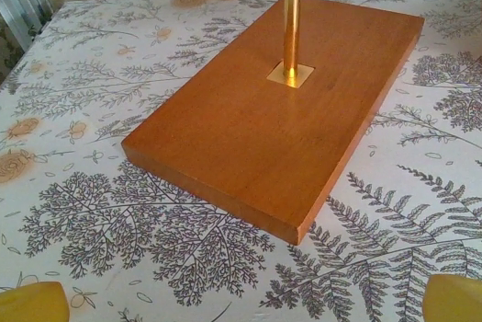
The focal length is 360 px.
If the gripper moves 270 mm in the direction it points, is it still short of the wooden board @ <259, 146>, or not? True or false?
false

In the left-right direction, how far is the wooden board @ <259, 146> from the fingers?
10 mm to the right

